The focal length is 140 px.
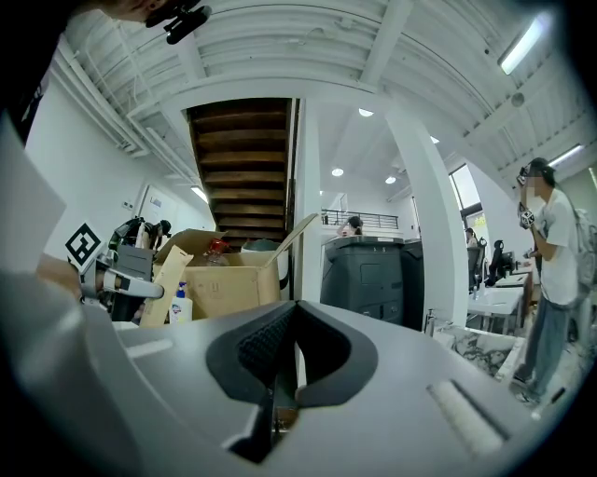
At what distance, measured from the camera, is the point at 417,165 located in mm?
825

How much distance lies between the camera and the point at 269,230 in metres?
2.543

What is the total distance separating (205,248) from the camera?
839 millimetres

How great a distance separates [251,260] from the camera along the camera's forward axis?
0.981m

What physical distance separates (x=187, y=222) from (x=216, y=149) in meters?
2.414

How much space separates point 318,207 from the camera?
31.22 inches

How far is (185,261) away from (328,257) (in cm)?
86.5

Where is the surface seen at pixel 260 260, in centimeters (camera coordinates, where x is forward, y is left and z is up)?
(98.7, 27.7, -18.8)

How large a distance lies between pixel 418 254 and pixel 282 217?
6.330 feet

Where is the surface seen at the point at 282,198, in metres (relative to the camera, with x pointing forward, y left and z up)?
(2.024, 0.250, 0.521)

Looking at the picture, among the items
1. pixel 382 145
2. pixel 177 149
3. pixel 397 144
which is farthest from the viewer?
pixel 382 145

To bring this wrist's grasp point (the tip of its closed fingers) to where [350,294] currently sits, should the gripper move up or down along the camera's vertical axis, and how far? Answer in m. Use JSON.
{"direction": "down", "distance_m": 0.314}

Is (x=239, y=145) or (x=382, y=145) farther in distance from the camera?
(x=382, y=145)

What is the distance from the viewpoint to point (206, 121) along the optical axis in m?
1.217

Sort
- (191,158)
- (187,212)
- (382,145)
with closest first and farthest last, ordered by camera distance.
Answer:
(191,158) → (187,212) → (382,145)

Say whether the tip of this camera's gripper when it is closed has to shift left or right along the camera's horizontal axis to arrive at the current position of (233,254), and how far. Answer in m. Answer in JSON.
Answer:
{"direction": "left", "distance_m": 0.461}

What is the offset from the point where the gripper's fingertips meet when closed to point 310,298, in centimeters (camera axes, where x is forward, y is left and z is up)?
(56.9, -6.2, -27.2)

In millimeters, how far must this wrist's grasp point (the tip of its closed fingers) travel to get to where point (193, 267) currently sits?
509

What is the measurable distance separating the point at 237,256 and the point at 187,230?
497mm

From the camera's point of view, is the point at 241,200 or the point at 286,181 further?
the point at 241,200

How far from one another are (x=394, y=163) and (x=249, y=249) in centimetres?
620.9

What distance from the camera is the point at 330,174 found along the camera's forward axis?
5.776 metres

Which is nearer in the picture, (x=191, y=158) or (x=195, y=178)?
(x=191, y=158)

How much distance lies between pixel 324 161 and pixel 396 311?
5392 millimetres

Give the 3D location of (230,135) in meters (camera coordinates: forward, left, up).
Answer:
(1.399, 0.823, 1.193)

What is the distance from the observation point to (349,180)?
5936 millimetres

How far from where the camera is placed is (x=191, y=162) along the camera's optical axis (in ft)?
6.491
